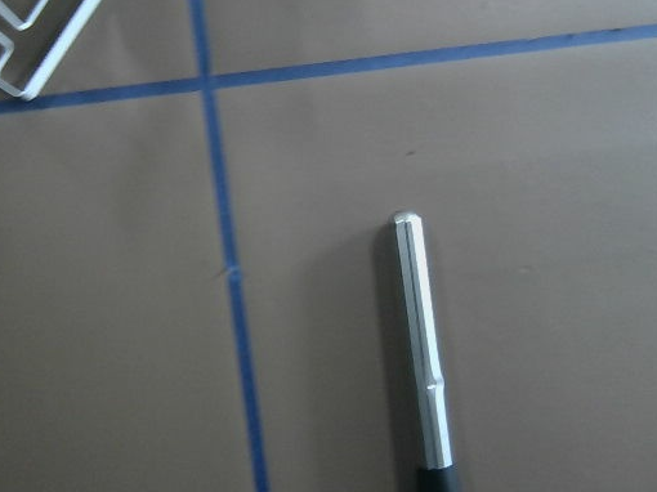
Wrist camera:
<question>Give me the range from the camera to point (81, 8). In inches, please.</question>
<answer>approximately 16.1 inches</answer>
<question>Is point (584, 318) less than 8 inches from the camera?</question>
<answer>no</answer>
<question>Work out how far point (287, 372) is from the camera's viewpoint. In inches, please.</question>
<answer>approximately 16.5 inches</answer>
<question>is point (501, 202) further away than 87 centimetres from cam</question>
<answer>no</answer>
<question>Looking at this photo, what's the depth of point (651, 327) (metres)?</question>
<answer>approximately 0.433 metres</answer>
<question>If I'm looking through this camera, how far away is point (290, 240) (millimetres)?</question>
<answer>approximately 421 millimetres</answer>
